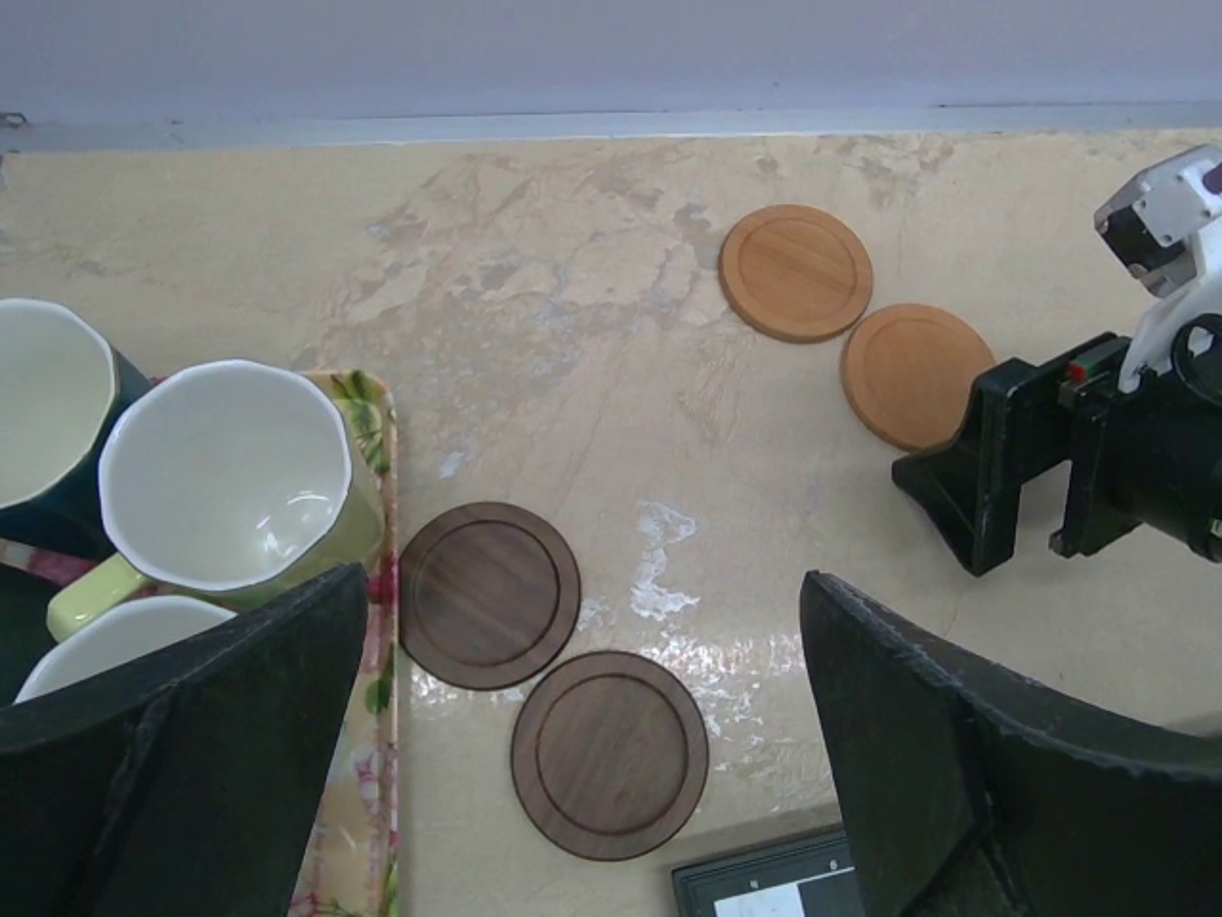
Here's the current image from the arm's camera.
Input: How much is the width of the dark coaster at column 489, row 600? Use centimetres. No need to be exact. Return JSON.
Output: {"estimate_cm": 8}
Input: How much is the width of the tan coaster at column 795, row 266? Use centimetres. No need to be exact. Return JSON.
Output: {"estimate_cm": 9}
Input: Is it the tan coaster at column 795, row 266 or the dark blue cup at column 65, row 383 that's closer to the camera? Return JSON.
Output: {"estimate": "dark blue cup"}
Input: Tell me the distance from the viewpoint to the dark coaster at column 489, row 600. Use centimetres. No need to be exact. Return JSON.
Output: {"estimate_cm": 36}
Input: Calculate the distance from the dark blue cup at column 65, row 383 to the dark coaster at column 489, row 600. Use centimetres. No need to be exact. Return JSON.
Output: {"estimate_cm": 19}
